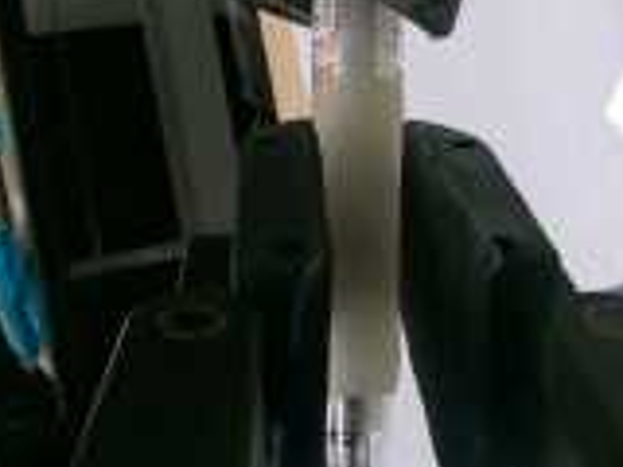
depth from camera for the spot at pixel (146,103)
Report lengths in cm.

169.4

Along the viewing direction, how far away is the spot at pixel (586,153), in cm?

28.5

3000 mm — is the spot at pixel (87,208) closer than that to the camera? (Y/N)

Y

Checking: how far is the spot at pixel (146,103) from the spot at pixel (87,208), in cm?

24.7

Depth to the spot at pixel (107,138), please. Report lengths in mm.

1646

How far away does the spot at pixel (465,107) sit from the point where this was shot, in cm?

34.3

